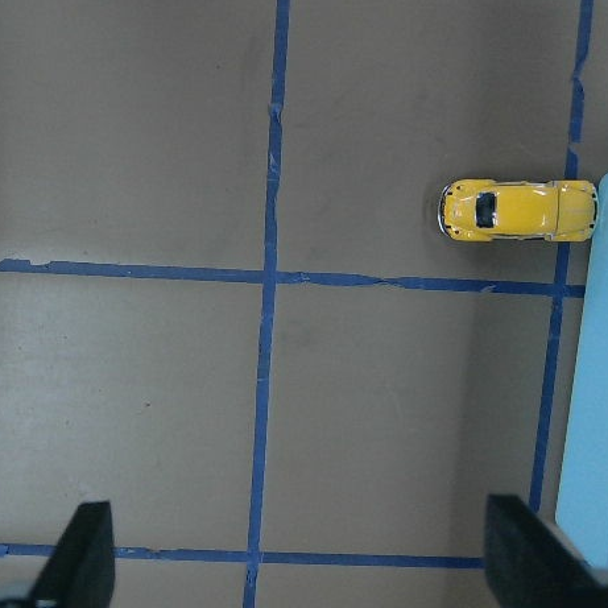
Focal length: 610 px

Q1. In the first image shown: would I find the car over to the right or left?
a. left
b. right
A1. b

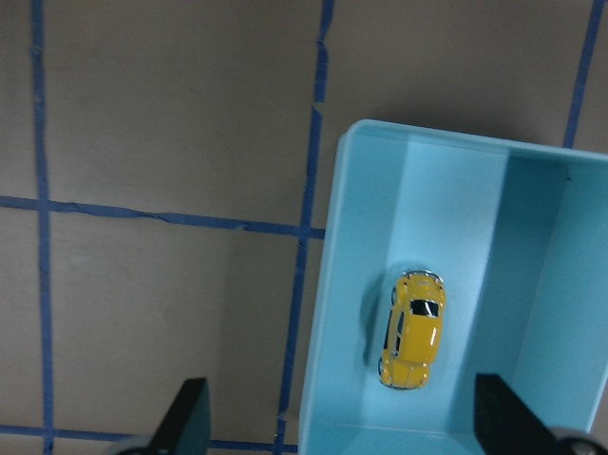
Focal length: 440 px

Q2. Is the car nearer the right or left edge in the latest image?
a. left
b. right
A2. b

